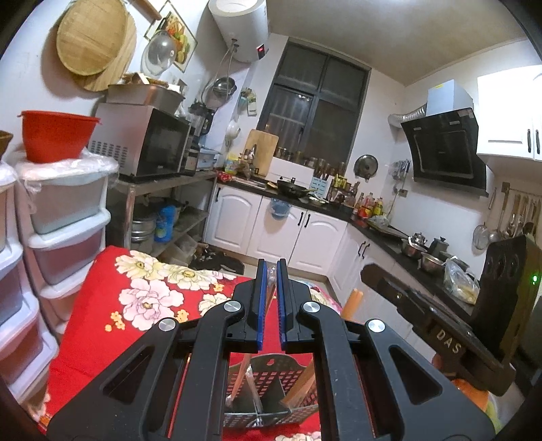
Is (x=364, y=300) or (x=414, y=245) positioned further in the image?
(x=364, y=300)

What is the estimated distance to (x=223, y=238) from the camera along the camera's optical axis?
6.210 ft

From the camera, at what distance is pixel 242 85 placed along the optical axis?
1794 millimetres

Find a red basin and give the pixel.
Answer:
[56, 136]

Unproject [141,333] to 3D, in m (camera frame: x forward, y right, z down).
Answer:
(0.328, -0.274, 0.246)

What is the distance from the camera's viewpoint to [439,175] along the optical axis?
1.25m

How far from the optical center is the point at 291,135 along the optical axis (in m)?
2.34

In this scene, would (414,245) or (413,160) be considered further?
(413,160)

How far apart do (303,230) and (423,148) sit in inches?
52.25

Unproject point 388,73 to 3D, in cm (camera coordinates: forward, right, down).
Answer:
(192.2, 153.9, -187.2)

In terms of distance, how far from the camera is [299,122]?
2.31 metres

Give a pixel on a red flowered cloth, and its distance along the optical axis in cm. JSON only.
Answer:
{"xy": [112, 326], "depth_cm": 30.2}

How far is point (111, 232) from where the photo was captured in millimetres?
649

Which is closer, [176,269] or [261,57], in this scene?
[176,269]

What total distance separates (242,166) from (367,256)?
1447 millimetres

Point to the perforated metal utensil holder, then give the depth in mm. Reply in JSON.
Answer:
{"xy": [268, 380], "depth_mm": 260}

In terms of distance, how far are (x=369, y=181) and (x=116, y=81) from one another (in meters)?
2.49

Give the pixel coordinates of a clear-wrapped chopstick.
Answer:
(271, 276)

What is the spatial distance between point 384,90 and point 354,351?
2969 mm

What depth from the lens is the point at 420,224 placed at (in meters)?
1.49

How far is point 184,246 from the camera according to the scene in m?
1.39
